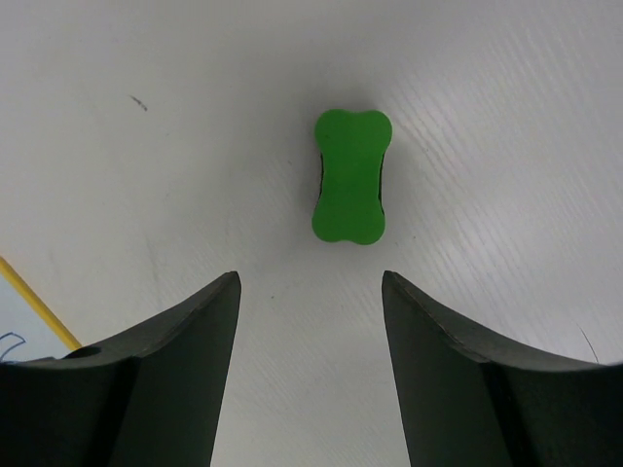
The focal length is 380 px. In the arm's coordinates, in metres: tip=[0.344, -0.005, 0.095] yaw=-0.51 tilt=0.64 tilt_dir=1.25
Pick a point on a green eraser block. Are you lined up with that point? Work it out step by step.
Green eraser block: at (353, 140)
Spot straight below the gripper: (328, 239)
Offset right in the image ≈ 0.014 m
Offset up in the image ≈ 0.053 m
Image right, in the arm's axes = (cos(yaw), sin(yaw)) = (cos(-0.51), sin(-0.51)) = (0.873, -0.488)
Image up, in the arm's axes = (-sin(yaw), cos(yaw)) = (0.488, 0.873)
Move = offset right × image right + offset up × image up = 0.014 × (0.873, -0.488) + 0.053 × (0.488, 0.873) = (0.038, 0.039) m
New position = tip + move = (0.344, -0.005) + (0.038, 0.039) = (0.382, 0.034) m
Distance to move = √(0.038² + 0.039²) = 0.054 m
Lined up (within 0.02 m)? 0.054 ≥ 0.02, so no
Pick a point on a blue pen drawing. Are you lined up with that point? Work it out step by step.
Blue pen drawing: at (7, 338)
Spot straight below the gripper: (328, 239)
Offset right in the image ≈ -0.247 m
Offset up in the image ≈ -0.090 m
Image right, in the arm's axes = (cos(yaw), sin(yaw)) = (cos(-0.51), sin(-0.51)) = (0.873, -0.488)
Image up, in the arm's axes = (-sin(yaw), cos(yaw)) = (0.488, 0.873)
Move = offset right × image right + offset up × image up = -0.247 × (0.873, -0.488) + (-0.090) × (0.488, 0.873) = (-0.260, 0.042) m
New position = tip + move = (0.344, -0.005) + (-0.260, 0.042) = (0.084, 0.037) m
Distance to move = √((-0.260)² + 0.042²) = 0.263 m
Lined up (within 0.02 m)? 0.263 ≥ 0.02, so no
